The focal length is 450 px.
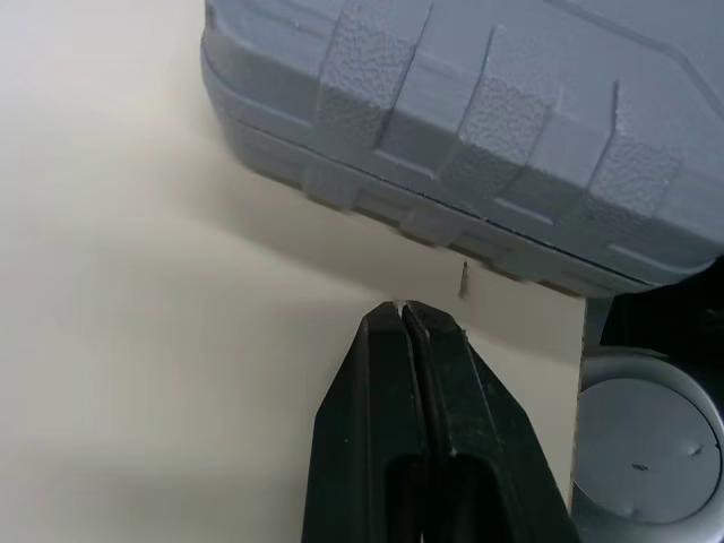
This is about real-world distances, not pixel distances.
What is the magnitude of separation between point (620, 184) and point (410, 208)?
0.129ft

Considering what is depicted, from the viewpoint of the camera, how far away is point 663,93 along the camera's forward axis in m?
0.076

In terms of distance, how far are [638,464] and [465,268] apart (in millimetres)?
150

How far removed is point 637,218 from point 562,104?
2.4 cm

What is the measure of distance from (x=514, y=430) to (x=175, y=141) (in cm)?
9.4

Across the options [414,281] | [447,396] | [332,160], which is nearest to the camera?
[447,396]

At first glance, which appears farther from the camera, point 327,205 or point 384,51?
point 327,205

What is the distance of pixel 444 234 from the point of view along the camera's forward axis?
0.101 m

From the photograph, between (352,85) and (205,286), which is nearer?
(352,85)

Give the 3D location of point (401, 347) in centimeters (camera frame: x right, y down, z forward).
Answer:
(0.6, 1.2, 7.2)

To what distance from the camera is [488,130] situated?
0.071 metres

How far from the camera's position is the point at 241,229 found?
0.103 metres

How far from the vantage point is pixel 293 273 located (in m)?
0.103

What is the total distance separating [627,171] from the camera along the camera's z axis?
0.238 feet

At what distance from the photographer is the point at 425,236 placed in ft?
0.346

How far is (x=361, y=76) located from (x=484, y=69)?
19mm

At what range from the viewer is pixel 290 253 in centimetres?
10.4

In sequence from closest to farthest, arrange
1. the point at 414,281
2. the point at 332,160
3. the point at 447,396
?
the point at 447,396 → the point at 332,160 → the point at 414,281

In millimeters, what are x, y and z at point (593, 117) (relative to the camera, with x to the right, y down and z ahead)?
(37, -25, 71)

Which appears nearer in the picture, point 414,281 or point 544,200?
point 544,200

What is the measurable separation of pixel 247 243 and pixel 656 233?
3.22 inches

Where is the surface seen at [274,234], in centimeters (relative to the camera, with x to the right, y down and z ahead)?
(-2.1, -0.9, 10.4)

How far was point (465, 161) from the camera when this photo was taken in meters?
0.075
